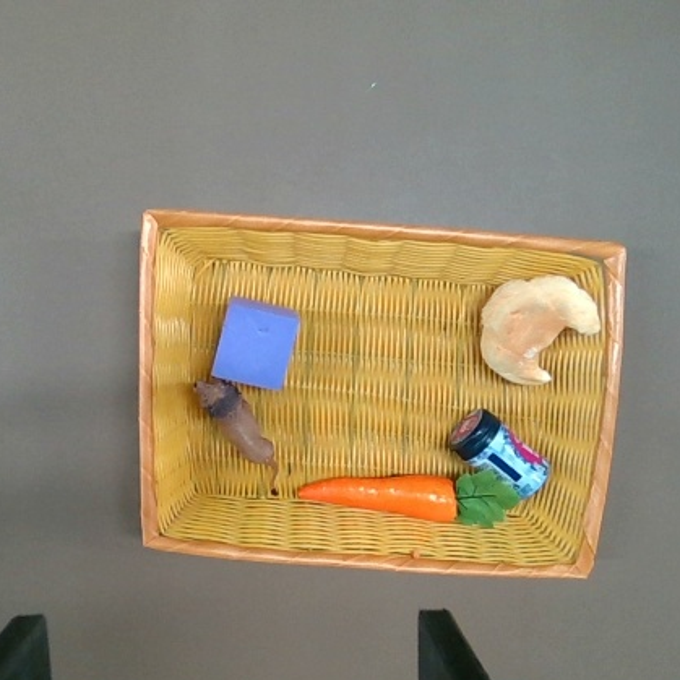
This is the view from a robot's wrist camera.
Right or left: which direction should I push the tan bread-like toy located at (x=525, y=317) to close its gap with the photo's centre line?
left
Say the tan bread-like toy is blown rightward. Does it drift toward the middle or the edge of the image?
the edge
